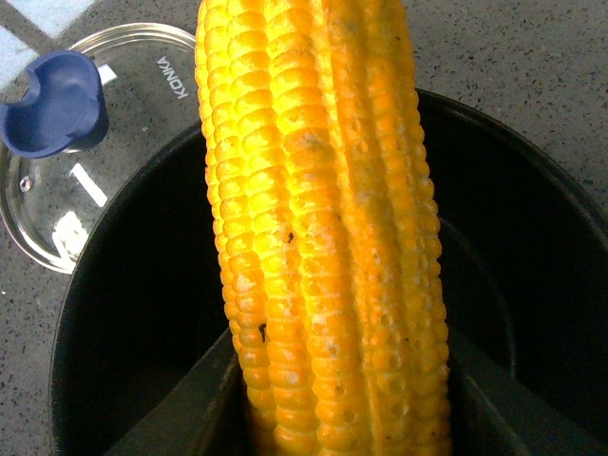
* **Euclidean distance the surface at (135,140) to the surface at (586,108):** 24 cm
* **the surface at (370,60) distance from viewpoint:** 7 cm
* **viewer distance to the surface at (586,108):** 18 cm
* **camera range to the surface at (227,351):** 8 cm
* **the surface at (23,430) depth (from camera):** 19 cm
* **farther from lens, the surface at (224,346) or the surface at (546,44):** the surface at (546,44)
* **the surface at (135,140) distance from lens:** 22 cm
